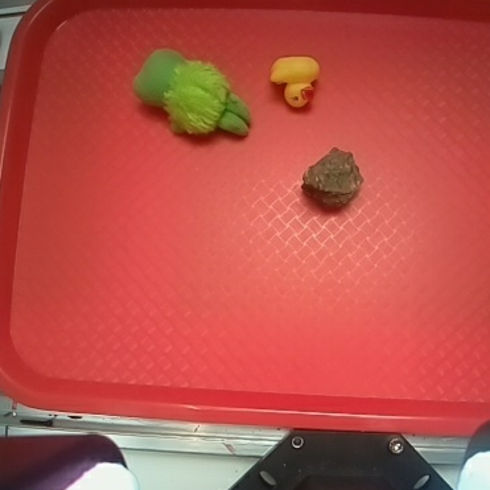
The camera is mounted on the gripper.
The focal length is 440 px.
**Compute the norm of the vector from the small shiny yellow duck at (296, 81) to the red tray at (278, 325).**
15.9 centimeters.

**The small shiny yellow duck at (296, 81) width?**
2.8 centimeters.

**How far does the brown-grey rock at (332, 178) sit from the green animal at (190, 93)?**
10.5 centimeters.

